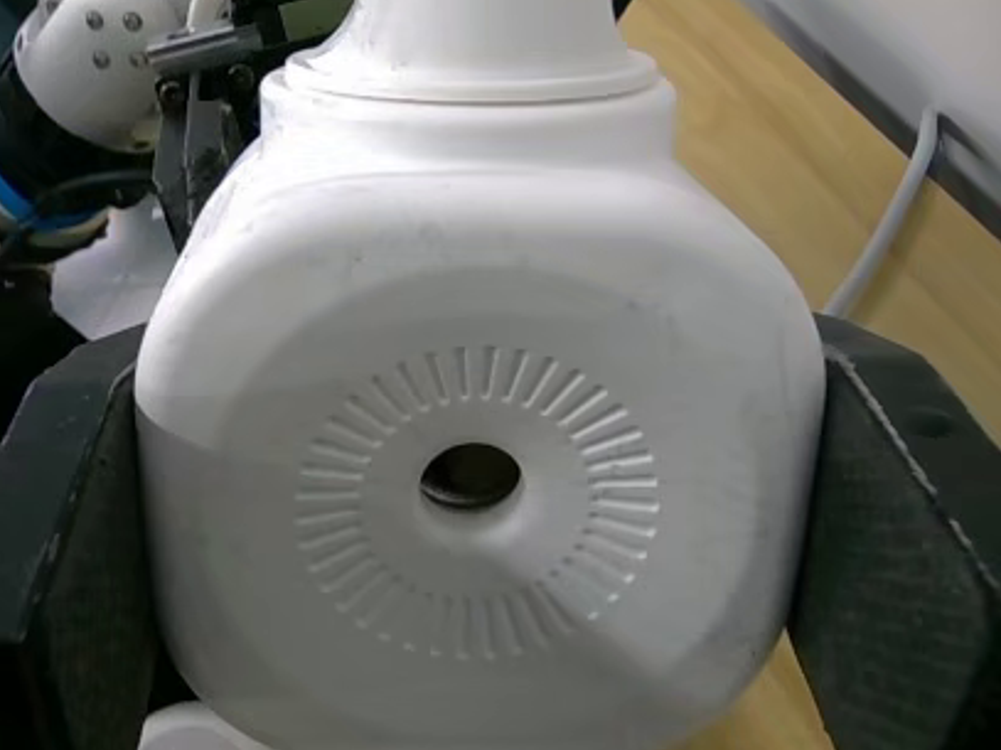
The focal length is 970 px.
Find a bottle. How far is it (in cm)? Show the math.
Pixel: (483, 384)
Endpoints: (143, 350), (820, 350)
Span in the image = 820 - 143 = 677 px
Real span ~ 5.4 cm
Distance from the camera = focal length * real span / span in the image = 970 * 5.4 / 677 = 7.7 cm
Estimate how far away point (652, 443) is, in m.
0.077
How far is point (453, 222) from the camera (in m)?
0.070
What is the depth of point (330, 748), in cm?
8.4
